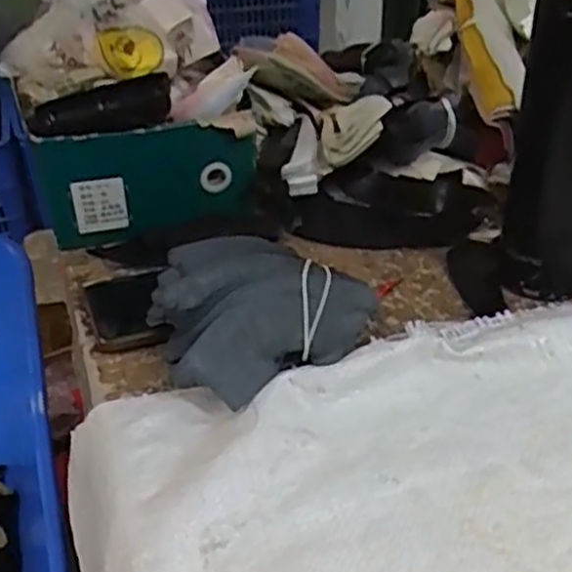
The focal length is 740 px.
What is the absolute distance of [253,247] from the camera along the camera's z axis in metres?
0.483

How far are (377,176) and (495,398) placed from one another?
268mm

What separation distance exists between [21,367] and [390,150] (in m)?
0.458

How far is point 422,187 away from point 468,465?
1.014 ft

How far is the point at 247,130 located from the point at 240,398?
26.3 centimetres

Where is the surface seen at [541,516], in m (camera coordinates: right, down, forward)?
(0.129, 0.116, 0.375)

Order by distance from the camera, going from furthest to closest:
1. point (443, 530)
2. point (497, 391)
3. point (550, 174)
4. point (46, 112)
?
point (46, 112), point (550, 174), point (497, 391), point (443, 530)

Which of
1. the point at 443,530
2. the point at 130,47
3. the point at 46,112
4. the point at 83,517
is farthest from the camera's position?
the point at 130,47

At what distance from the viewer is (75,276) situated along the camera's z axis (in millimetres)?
569

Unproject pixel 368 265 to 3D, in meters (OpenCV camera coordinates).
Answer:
(0.065, -0.016, 0.587)

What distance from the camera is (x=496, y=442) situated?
42.1 centimetres

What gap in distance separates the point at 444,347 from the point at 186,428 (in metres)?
0.172

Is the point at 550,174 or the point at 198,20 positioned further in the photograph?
the point at 198,20

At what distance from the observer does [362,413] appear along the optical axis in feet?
1.429

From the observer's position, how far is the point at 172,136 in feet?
1.944

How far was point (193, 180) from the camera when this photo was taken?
615mm

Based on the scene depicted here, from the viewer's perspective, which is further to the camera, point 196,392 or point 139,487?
point 196,392

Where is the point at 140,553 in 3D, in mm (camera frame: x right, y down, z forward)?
(-71, 131, 354)

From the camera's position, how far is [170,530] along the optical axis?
14.22 inches

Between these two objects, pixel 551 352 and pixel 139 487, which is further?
pixel 551 352

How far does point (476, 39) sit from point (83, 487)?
1.654 feet

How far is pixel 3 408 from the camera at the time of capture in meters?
0.802

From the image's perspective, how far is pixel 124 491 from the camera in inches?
15.42
